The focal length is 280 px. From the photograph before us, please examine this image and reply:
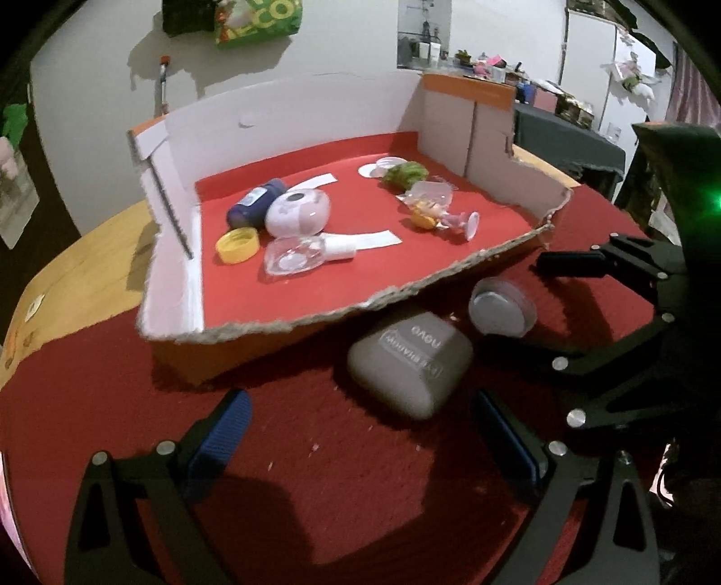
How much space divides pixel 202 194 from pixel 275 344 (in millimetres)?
211

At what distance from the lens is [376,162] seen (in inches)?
10.73

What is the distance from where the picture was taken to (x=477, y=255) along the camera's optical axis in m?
0.11

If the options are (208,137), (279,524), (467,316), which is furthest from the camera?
(208,137)

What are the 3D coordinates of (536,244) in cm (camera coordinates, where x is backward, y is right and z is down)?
(-18.0, 13.7, -5.3)

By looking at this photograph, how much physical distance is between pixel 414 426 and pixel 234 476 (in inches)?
3.31

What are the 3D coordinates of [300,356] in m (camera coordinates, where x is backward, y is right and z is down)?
(-0.135, -0.030, 0.022)

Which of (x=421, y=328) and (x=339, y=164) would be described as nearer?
(x=421, y=328)

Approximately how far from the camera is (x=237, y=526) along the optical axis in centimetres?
8.2

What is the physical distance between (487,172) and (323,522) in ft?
0.96

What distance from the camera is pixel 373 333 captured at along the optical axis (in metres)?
0.12

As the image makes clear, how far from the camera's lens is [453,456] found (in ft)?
0.34

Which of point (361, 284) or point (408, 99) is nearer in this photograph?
point (361, 284)

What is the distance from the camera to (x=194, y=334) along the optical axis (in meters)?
0.09

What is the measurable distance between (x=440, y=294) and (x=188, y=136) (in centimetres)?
25.4

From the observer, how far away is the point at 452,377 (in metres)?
0.11

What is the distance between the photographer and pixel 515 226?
0.18 meters
